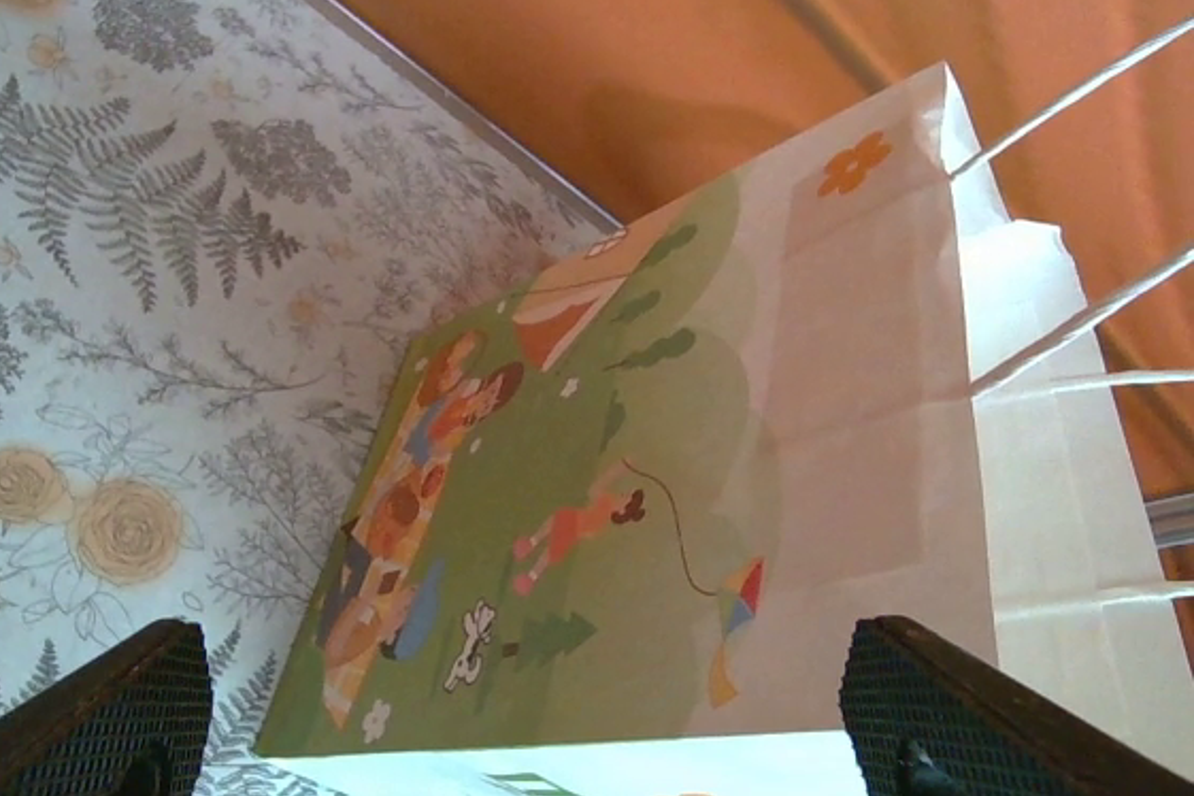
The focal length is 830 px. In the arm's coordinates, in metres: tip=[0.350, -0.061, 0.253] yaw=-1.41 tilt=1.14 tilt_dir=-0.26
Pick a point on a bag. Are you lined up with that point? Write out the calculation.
Bag: at (709, 448)
Going straight down, the gripper lands at: (14, 776)
Gap right in the image ≈ 0.101 m
Gap up in the image ≈ 0.072 m
Image right, in the arm's axes = (cos(yaw), sin(yaw)) = (cos(-1.41), sin(-1.41)) = (0.160, -0.987)
Image up, in the arm's axes = (-sin(yaw), cos(yaw)) = (0.987, 0.160)
Move = gap right * image right + gap up * image up = 0.101 * (0.160, -0.987) + 0.072 * (0.987, 0.160) = (0.087, -0.088) m
Target = tip + move = (0.350, -0.061) + (0.087, -0.088) = (0.437, -0.149) m
Distance to move = sqrt(0.087^2 + (-0.088)^2) = 0.124 m
Lined up (within 0.02 m)? 0.124 >= 0.02, so no
